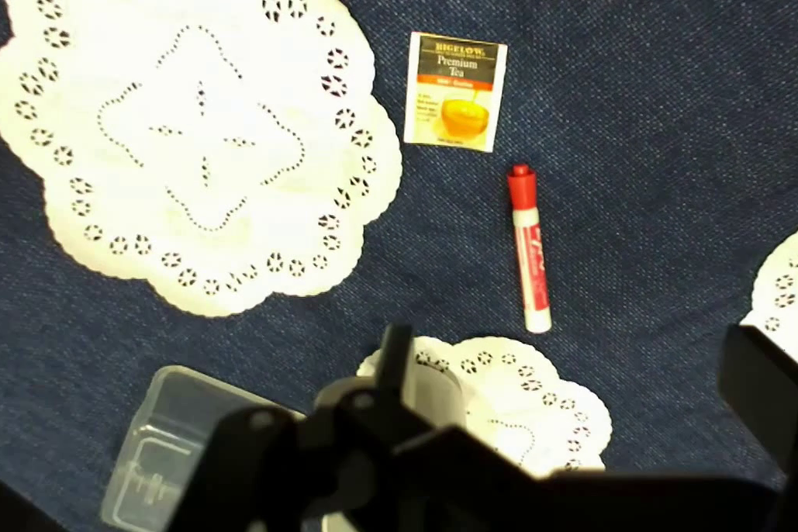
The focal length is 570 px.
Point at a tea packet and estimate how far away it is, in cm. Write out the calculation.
Location: (454, 92)
Edge pixels: (447, 146), (459, 39)
Apparent size = sqrt((459 - 447)^2 + (146 - 39)^2) = 108 px
Physical size: about 6.2 cm
Depth = focal length * physical size / apparent size = 570 * 6.2 / 108 = 32.7 cm
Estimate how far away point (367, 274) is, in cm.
40.2
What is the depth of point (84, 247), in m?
0.389
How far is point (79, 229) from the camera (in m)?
0.384
